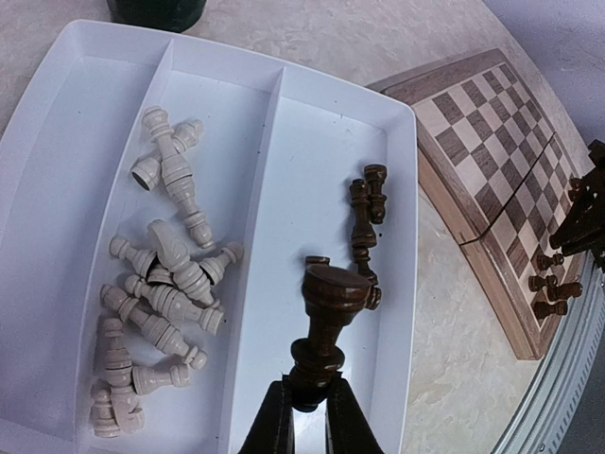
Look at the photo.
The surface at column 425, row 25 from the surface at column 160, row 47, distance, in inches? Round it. Approximately 13 in
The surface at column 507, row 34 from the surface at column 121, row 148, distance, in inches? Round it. Approximately 25 in
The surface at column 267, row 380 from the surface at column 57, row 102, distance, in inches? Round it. Approximately 9 in
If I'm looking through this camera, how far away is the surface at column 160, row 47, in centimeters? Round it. Approximately 19 cm
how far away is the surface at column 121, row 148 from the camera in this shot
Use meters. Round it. Approximately 0.19 m
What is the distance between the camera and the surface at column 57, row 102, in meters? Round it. Approximately 0.18 m
